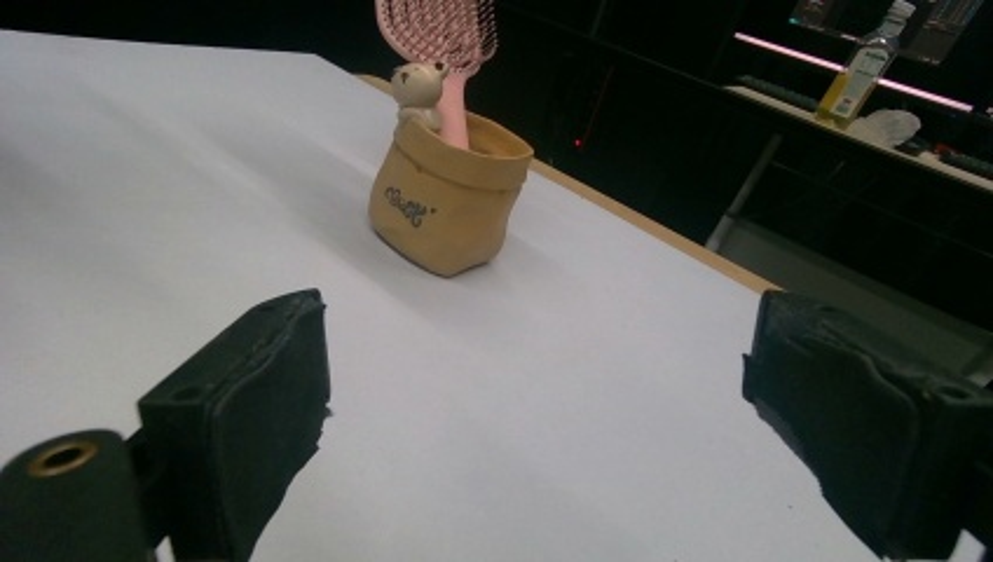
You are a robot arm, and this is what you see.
toward the pink hairbrush, the camera-relative depth direction for the bottle: closer
To place the bottle at the pink hairbrush, the robot would have to move it horizontally to the left in the image.
To place the bottle at the small tan pouch-shaped holder at pixel <446, 190>, the robot would have to move it horizontally to the left in the image.
Vertical direction in the photo, the pink hairbrush to the small tan pouch-shaped holder at pixel <446, 190>: down.
The vertical direction in the picture that takes the small tan pouch-shaped holder at pixel <446, 190> to the bottle is up.
